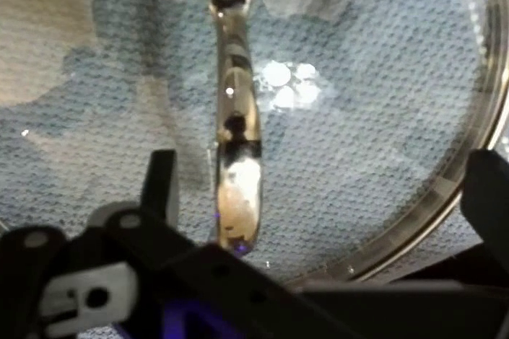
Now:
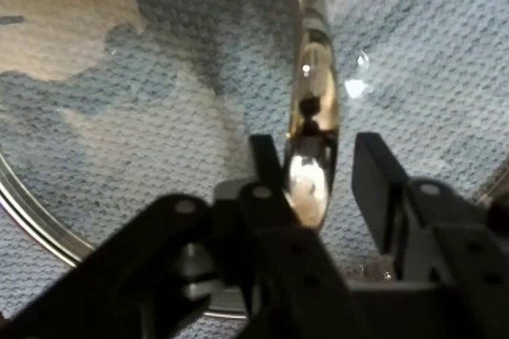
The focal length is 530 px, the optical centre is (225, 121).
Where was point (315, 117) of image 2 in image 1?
[244, 133]
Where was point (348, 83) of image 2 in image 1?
[289, 95]
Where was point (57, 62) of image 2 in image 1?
[13, 90]
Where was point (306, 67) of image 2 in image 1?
[229, 90]
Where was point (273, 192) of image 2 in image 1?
on the gripper
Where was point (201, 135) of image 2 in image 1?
hidden
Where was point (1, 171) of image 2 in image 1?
out of view
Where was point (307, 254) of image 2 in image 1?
on the gripper
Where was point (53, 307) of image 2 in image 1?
on the gripper
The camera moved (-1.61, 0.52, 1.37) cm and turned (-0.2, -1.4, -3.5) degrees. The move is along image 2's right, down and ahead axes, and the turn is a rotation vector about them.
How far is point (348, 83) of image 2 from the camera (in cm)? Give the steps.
Match in image 1: (289, 95)
Lens distortion: small
Without the rotation = (289, 95) rotated by (0.2, 1.4, 3.5) degrees = (304, 97)
Parallax in x = 304 - 348 = -44 px
Pixels from centre = 304 - 225 = 79 px
Depth = (focal length * move right - pixels from centre * move ahead) / parallax = (530 * (-1.61) - 79 * 1.37) / (-44) = (-853.3 - 108.23) / (-44) = -961.53 / (-44) = 21.9 cm
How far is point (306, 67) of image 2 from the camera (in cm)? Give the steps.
Match in image 1: (229, 90)
Lens distortion: small
Without the rotation = (229, 90) rotated by (0.2, 1.4, 3.5) degrees = (244, 89)
Parallax in x = 244 - 306 = -62 px
Pixels from centre = 244 - 225 = 19 px
Depth = (focal length * move right - pixels from centre * move ahead) / parallax = (530 * (-1.61) - 19 * 1.37) / (-62) = (-853.3 - 26.03) / (-62) = -879.33 / (-62) = 14.2 cm
